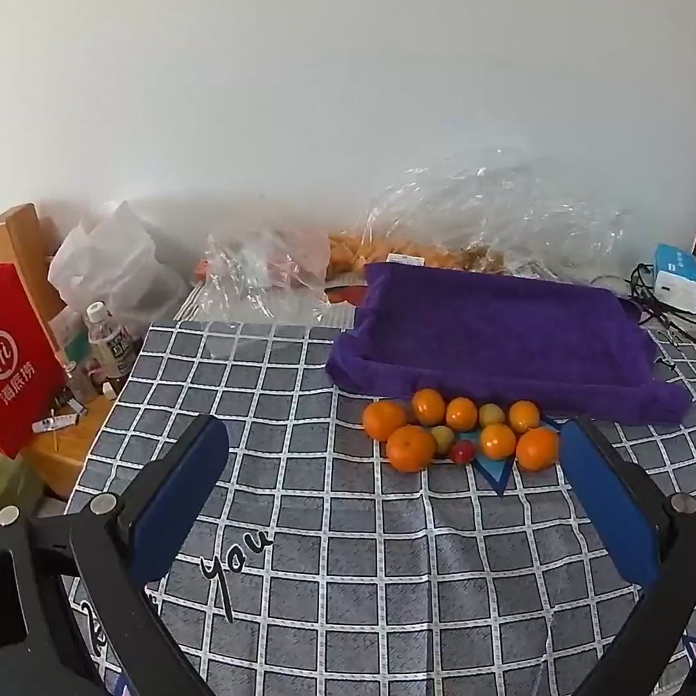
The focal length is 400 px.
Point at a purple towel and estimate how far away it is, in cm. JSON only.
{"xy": [477, 336], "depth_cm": 48.1}
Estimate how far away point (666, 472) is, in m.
0.304
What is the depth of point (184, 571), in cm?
22.4
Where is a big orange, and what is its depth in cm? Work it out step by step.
Position in the image: (409, 447)
Opposite edges: (386, 448), (436, 448)
Size in the image = 436 - 386 = 50 px
Actual size ≈ 4.2 cm
Distance = focal length · actual size / size in the image = 400 · 4.2 / 50 = 33.6 cm
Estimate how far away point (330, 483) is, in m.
0.309
